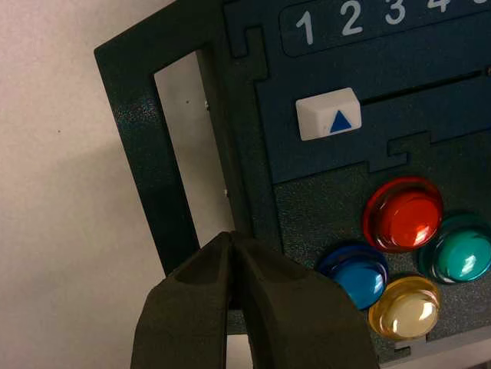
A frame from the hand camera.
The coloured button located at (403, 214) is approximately 3 centimeters in width.
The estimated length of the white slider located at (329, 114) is 2 centimeters.
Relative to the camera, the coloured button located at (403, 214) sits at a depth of 12 centimeters.
